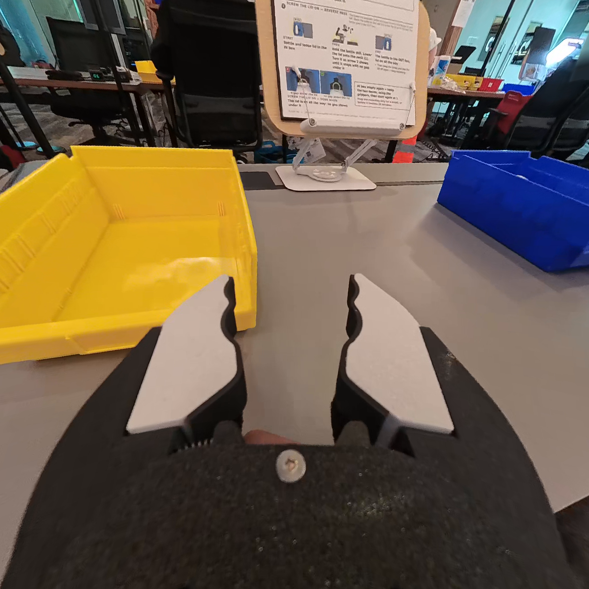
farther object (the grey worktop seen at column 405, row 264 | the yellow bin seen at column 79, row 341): grey worktop
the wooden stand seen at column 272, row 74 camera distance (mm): 416
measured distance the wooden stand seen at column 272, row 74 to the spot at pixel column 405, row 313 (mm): 503
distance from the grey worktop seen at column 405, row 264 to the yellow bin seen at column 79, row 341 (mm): 388
